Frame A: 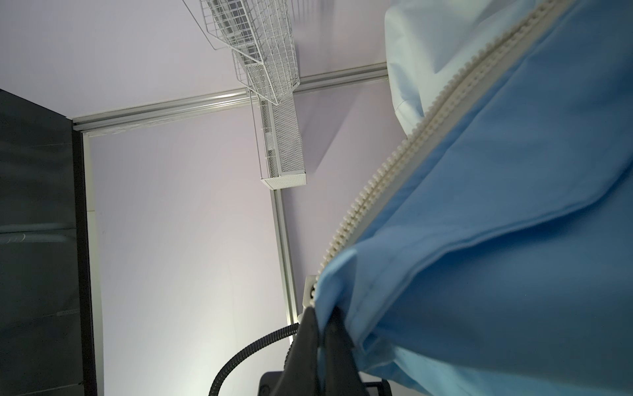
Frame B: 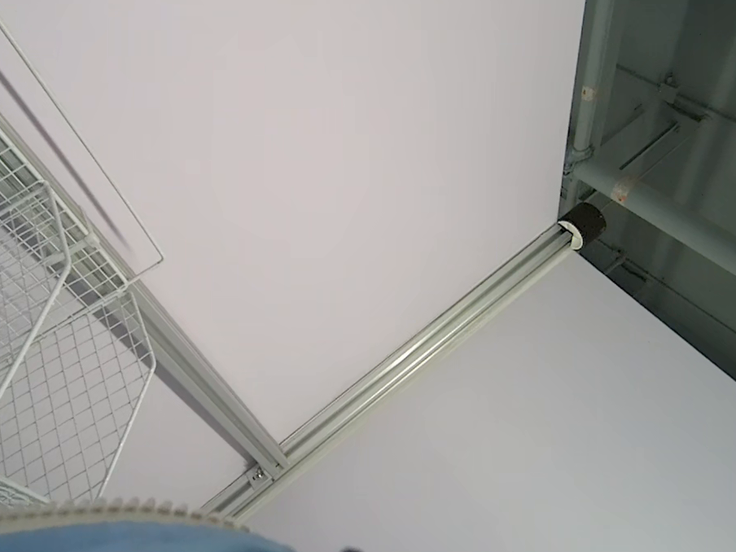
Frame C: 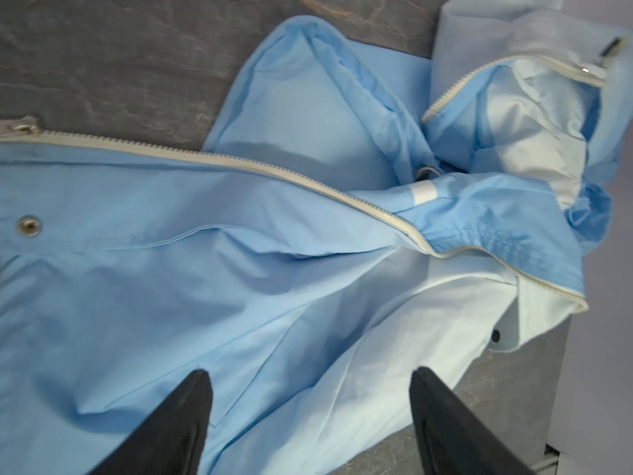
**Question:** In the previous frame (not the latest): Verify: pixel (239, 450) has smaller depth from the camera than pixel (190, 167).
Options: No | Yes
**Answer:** No

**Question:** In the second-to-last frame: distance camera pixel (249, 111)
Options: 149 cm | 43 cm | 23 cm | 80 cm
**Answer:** 43 cm

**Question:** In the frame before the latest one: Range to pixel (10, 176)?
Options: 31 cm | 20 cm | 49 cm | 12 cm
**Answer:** 31 cm

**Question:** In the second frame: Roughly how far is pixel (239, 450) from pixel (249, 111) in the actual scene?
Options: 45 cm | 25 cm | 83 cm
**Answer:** 45 cm

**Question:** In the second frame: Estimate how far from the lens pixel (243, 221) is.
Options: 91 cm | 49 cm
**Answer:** 49 cm

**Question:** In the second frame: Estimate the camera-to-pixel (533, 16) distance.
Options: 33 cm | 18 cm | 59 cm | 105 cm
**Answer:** 59 cm

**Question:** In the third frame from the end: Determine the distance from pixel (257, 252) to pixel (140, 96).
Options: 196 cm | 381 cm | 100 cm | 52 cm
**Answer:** 52 cm

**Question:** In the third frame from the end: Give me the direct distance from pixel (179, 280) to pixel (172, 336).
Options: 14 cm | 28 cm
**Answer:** 14 cm

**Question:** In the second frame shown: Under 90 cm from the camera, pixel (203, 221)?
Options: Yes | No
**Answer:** Yes

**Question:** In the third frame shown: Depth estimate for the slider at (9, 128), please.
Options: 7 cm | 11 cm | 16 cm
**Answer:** 16 cm

